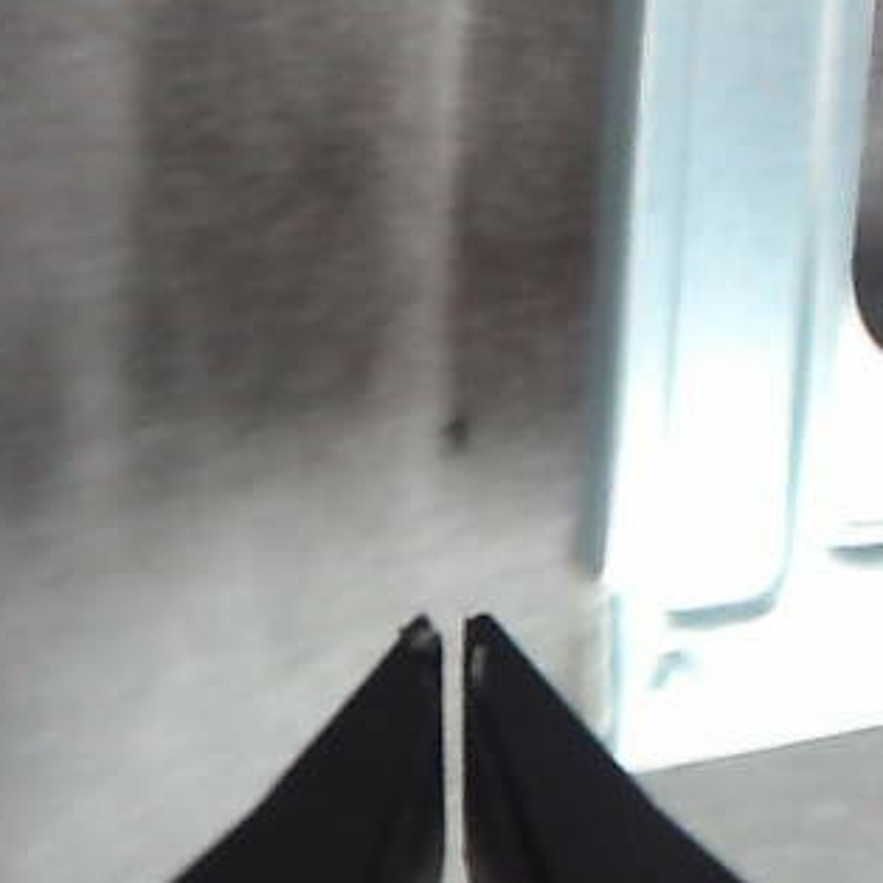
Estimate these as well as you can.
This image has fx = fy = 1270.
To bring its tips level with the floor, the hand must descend 0.038 m.
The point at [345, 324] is 0.000 m above the floor.
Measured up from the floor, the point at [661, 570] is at 0.042 m.
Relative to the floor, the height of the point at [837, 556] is 0.042 m.
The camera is 0.141 m above the floor.
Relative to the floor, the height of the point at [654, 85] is 0.041 m.
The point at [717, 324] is 0.041 m above the floor.
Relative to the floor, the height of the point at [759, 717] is 0.043 m.
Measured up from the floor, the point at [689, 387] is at 0.042 m.
